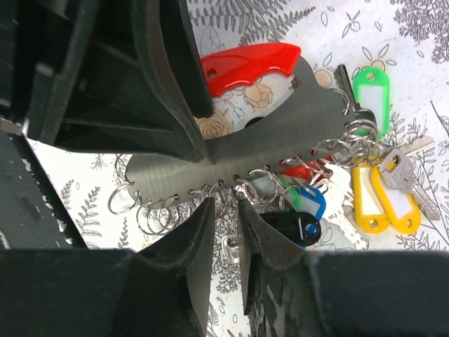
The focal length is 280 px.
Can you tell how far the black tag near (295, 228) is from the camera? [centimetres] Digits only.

16.4

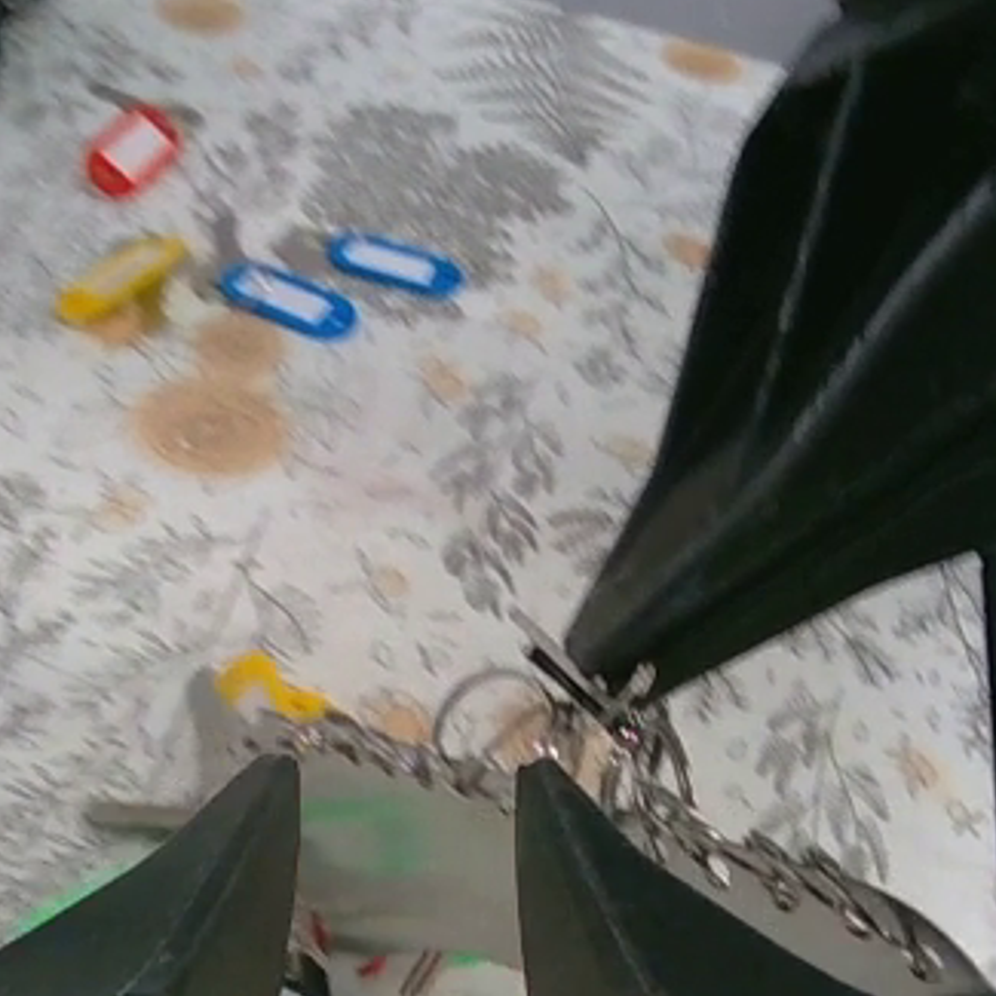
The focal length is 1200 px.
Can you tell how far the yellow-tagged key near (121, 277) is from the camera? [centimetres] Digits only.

37.4

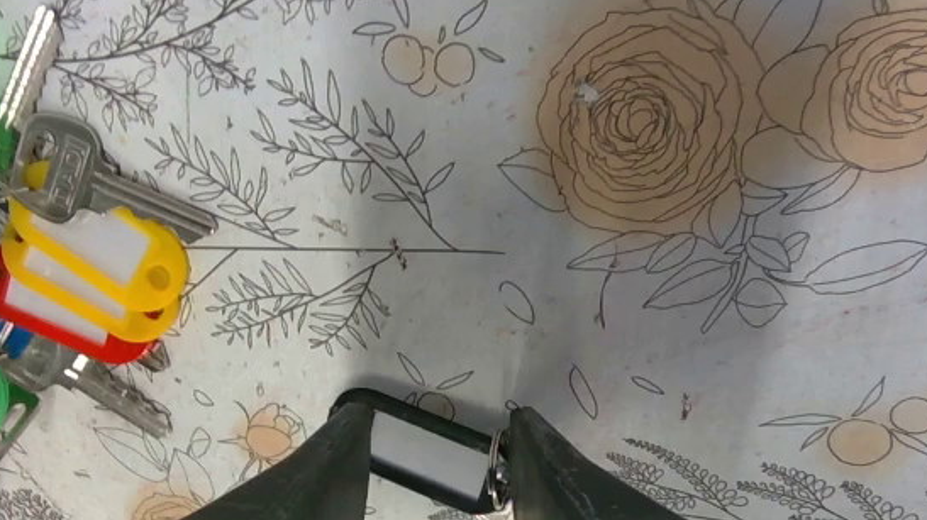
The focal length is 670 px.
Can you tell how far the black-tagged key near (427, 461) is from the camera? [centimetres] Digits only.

15.7

